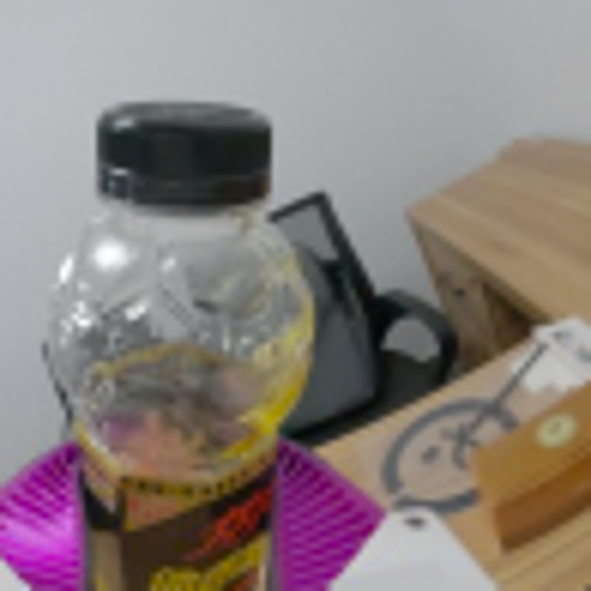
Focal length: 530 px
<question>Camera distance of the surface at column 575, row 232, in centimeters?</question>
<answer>79.5</answer>
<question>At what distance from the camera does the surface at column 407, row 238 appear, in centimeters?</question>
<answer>171.9</answer>
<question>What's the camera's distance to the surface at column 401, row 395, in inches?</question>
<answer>46.7</answer>
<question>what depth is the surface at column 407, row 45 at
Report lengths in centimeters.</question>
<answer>153.3</answer>
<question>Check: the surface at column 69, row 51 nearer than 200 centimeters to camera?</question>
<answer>Yes.</answer>
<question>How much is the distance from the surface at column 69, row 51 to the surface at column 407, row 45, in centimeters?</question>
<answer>109.3</answer>
